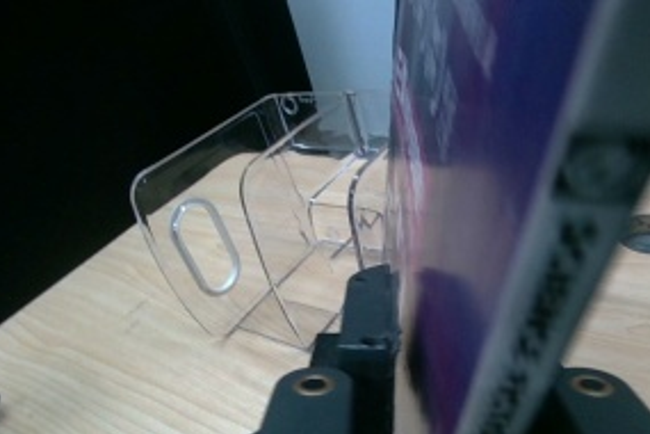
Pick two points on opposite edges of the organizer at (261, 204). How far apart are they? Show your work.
True size ≈ 18.3 cm
Edges: (260, 99), (260, 334)
Apparent size = 334 - 99 = 235 px
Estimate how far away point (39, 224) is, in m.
1.37
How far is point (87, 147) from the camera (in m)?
1.44
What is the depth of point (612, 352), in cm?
29.7
